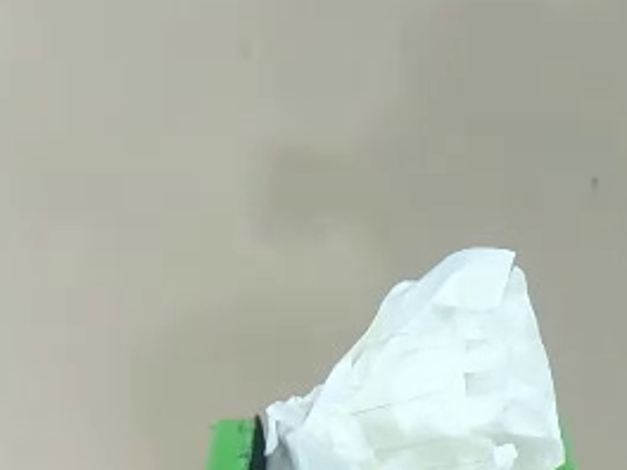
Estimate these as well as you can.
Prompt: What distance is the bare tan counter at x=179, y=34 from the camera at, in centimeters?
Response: Roughly 29.3 cm

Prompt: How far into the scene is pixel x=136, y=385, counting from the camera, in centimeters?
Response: Roughly 34.0 cm

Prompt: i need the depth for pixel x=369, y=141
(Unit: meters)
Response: Roughly 0.290 m

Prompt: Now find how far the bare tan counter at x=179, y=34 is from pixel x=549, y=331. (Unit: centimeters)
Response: Roughly 16.7 cm

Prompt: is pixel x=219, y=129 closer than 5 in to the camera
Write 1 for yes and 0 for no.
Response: 0

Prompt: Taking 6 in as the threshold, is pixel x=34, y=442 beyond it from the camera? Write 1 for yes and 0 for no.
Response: 1

